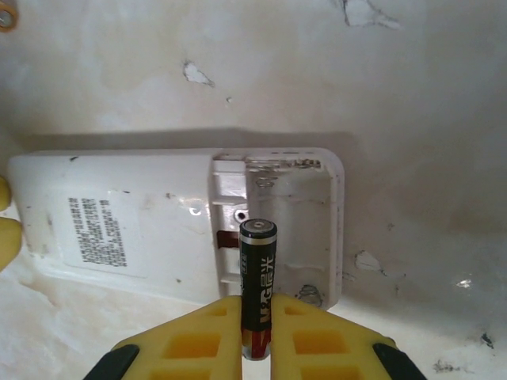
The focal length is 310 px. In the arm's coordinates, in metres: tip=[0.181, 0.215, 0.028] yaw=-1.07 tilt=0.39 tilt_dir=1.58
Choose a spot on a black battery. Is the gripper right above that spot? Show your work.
Black battery: at (258, 269)
Spot straight below the gripper: (255, 311)
Gap right in the image ≈ 0.002 m
Gap up in the image ≈ 0.017 m
Image right, in the arm's axes = (cos(yaw), sin(yaw)) = (cos(-1.07), sin(-1.07)) = (0.480, -0.877)
Image up, in the arm's axes = (-sin(yaw), cos(yaw)) = (0.877, 0.480)
Move = gap right × image right + gap up × image up = 0.002 × (0.480, -0.877) + 0.017 × (0.877, 0.480) = (0.016, 0.006) m
Target = tip + move = (0.181, 0.215) + (0.016, 0.006) = (0.197, 0.221) m
Length of the move = √(0.016² + 0.006²) = 0.017 m
Lined up (within 0.02 m)? 0.017 < 0.02, so yes
